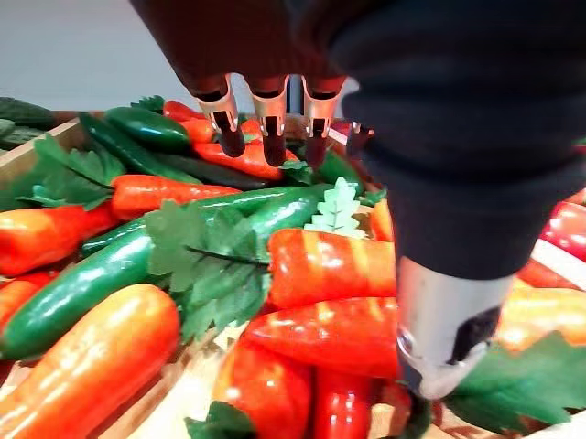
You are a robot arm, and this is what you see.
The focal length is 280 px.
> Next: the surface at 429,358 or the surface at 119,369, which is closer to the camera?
The surface at 429,358
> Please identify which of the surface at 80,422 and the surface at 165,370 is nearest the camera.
The surface at 80,422
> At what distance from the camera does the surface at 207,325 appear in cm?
About 16.4 cm
